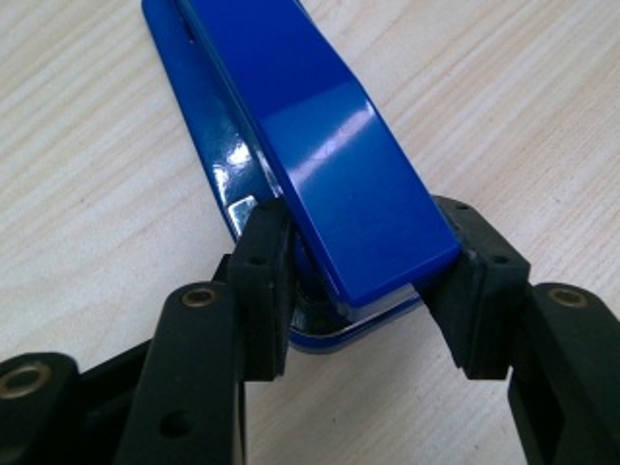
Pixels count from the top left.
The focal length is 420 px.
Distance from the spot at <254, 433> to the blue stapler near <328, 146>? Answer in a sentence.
I get 86mm.
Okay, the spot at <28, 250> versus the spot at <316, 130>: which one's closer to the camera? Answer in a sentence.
I'd say the spot at <316, 130>.
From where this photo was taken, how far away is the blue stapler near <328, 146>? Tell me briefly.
86mm, roughly.
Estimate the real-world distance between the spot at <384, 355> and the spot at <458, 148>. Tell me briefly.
About 73mm.
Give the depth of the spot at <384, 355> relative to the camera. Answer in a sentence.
The depth is 126mm.
